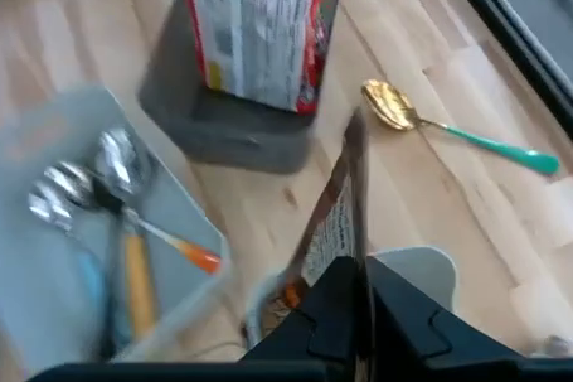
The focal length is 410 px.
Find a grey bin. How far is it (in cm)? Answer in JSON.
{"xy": [257, 140], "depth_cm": 31.0}
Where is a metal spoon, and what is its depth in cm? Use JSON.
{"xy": [392, 106], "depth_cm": 38.7}
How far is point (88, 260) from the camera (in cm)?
33.6
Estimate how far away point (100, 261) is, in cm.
34.0
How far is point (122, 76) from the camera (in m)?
0.41
